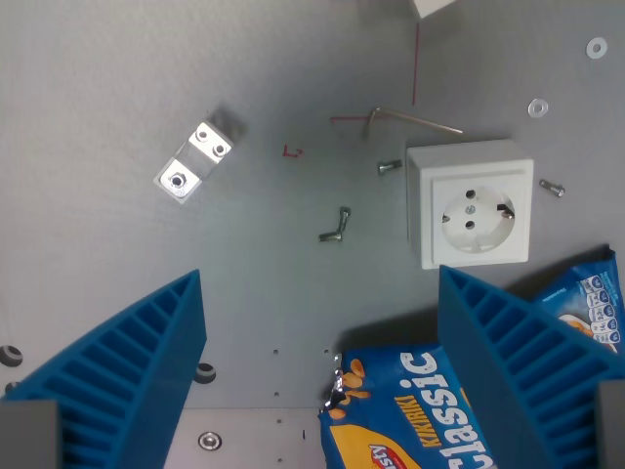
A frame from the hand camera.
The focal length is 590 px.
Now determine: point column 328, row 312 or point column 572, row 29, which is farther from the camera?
point column 328, row 312
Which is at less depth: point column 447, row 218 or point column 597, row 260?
point column 447, row 218
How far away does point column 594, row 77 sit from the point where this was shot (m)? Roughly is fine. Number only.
0.36
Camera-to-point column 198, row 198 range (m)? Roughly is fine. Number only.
0.38
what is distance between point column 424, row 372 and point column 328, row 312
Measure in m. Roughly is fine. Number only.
0.08
